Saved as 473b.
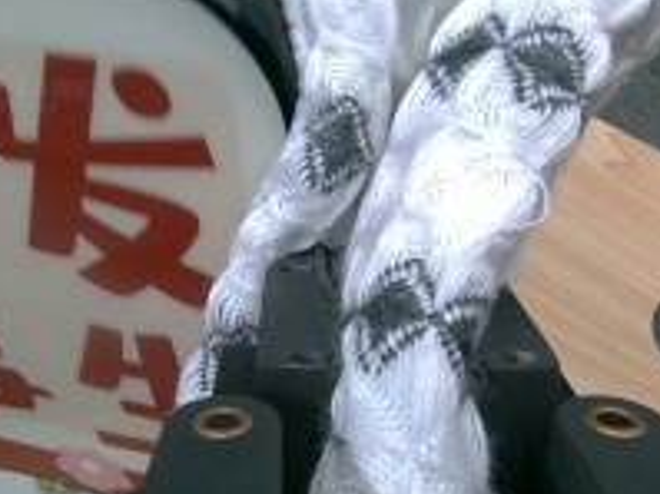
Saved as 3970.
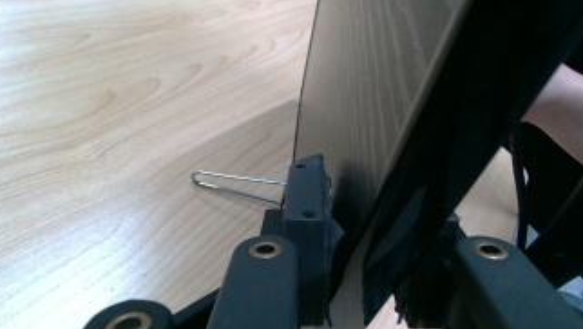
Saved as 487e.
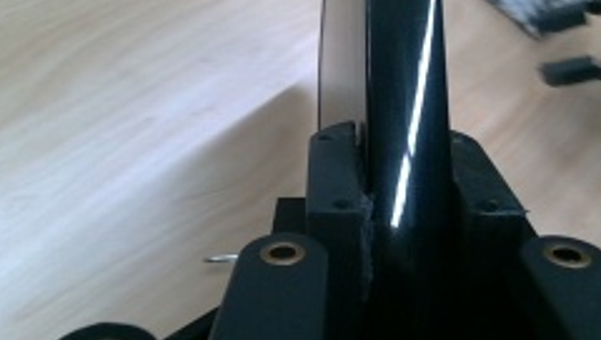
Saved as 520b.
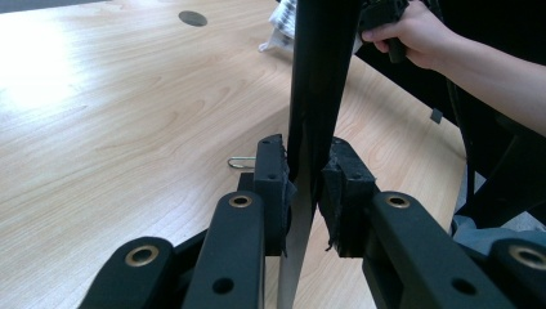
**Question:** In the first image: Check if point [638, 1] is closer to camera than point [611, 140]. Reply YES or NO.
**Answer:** YES.

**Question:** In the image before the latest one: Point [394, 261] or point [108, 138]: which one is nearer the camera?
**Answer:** For point [394, 261] versus point [108, 138], closer to the camera is point [394, 261].

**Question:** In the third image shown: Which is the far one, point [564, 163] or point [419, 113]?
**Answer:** Comparing how far point [564, 163] and point [419, 113] are from the camera, the farther is point [564, 163].

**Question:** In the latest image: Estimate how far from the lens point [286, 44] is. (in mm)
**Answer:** From where the picture was taken, point [286, 44] is about 480 millimeters away.

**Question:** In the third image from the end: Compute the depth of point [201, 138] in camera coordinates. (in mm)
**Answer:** The depth of point [201, 138] is 318 millimeters.

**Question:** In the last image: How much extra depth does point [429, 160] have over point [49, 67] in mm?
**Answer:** How much farther point [429, 160] is than point [49, 67] from the camera: 126 millimeters.

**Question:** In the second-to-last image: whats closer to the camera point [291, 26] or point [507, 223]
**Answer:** From the camera's viewpoint, the closer of point [291, 26] and point [507, 223] is point [507, 223].

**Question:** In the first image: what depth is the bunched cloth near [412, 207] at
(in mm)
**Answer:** The distance from the camera to the bunched cloth near [412, 207] is 78 millimeters.

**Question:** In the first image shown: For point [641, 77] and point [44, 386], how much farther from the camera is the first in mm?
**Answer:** Compared with point [44, 386], point [641, 77] is farther from the lens by 1122 millimeters.

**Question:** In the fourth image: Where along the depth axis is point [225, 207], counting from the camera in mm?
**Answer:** The distance between the lens and point [225, 207] is 72 millimeters.

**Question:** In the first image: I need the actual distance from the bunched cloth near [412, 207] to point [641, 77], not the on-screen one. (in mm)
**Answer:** The actual distance between the bunched cloth near [412, 207] and point [641, 77] is close to 1367 millimeters.

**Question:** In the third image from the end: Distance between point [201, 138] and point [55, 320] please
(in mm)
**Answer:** The distance from point [201, 138] to point [55, 320] is 162 millimeters.

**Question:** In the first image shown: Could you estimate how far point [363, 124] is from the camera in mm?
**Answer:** The distance from the camera to point [363, 124] is 87 millimeters.

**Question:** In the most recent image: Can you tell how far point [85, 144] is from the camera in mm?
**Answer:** The depth of point [85, 144] is 276 millimeters.

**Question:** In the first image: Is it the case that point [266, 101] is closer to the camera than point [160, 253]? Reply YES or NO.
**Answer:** YES.

